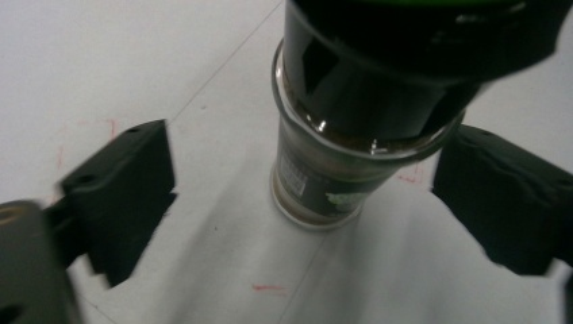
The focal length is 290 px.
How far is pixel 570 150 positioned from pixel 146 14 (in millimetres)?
245

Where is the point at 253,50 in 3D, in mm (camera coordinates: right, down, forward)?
(-19, -63, 165)

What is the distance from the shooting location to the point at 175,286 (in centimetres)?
11.5

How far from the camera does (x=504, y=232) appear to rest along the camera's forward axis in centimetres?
6.9

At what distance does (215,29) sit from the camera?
0.171 m

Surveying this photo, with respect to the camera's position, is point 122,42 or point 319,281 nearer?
point 319,281

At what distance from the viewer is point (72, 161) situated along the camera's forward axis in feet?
0.439

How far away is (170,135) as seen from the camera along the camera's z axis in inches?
5.57

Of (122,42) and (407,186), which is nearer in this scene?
(407,186)

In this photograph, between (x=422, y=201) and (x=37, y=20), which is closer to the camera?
(x=422, y=201)

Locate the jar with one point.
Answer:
(325, 182)

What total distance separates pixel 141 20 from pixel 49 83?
6.0 centimetres

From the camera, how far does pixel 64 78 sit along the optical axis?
152 millimetres

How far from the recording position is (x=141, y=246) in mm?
72

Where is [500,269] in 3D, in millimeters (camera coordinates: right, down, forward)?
(91, 46, 124)

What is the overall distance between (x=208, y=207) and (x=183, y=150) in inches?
1.22

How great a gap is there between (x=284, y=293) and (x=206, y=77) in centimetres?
11.4

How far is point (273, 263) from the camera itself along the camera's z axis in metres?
0.120
